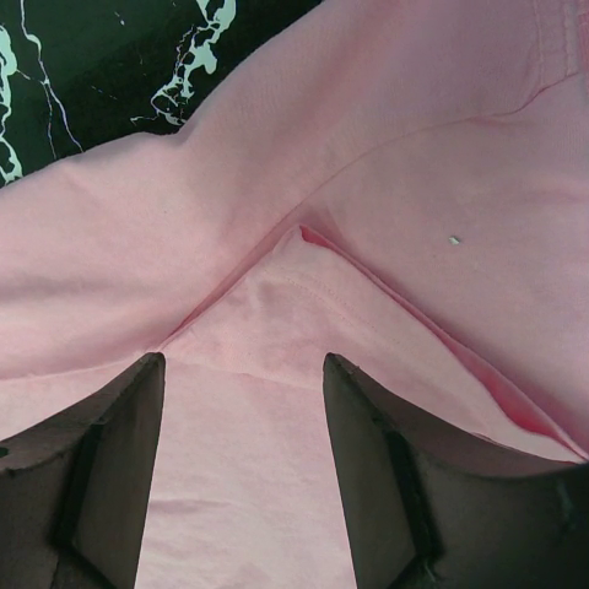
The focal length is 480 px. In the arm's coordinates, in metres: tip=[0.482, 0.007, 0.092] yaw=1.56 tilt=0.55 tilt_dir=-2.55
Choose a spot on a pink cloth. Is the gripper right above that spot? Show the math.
Pink cloth: pixel (374, 199)
Where the gripper would land: (293, 286)
Error right in the picture ≈ 0.030 m
Error up in the picture ≈ 0.038 m
Picture right, in the arm's axes = (cos(yaw), sin(yaw)) = (cos(1.56), sin(1.56)) = (0.011, 1.000)
Picture up, in the arm's axes = (-sin(yaw), cos(yaw)) = (-1.000, 0.011)
Move = error right × picture right + error up × picture up = 0.030 × (0.011, 1.000) + 0.038 × (-1.000, 0.011) = (-0.038, 0.030) m
Target = tip + move = (0.482, 0.007) + (-0.038, 0.030) = (0.444, 0.037) m
Length of the move = √((-0.038)² + 0.030²) = 0.048 m
Lined up (within 0.02 m)? 0.048 ≥ 0.02, so no
